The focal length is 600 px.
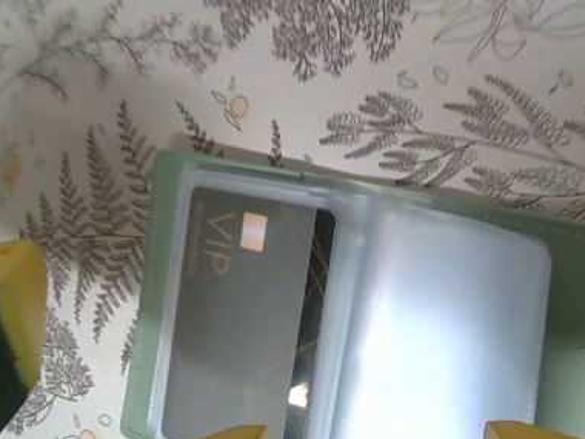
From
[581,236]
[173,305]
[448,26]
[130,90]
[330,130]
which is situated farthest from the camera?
[130,90]

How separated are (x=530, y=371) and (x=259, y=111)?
118mm

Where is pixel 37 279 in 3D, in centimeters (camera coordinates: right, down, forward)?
(-6.9, 1.7, 17.4)

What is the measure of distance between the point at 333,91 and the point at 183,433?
0.122 metres

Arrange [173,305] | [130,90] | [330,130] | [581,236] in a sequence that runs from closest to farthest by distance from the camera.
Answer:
[581,236]
[330,130]
[173,305]
[130,90]

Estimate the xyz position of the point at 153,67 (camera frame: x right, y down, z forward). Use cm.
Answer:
(-5.1, -5.6, 23.1)

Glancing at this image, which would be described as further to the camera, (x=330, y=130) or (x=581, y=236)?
(x=330, y=130)

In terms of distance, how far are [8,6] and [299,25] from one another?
157mm

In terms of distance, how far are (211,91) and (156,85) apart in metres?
0.027

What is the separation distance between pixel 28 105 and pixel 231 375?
15.6cm

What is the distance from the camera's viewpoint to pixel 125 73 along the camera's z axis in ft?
0.785

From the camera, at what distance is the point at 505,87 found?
15.7 centimetres

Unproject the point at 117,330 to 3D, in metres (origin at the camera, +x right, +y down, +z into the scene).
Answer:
(-0.066, 0.042, 0.239)

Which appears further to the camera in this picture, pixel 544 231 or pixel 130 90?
pixel 130 90

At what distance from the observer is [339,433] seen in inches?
6.94

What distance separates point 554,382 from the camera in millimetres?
146

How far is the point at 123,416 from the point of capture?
225 mm

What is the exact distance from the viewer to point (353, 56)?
0.602 feet

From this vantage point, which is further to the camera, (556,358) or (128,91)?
(128,91)

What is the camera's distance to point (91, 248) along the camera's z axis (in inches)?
9.73

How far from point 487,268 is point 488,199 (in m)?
0.019

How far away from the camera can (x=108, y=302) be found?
24.1cm

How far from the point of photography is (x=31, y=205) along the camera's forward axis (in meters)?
0.269
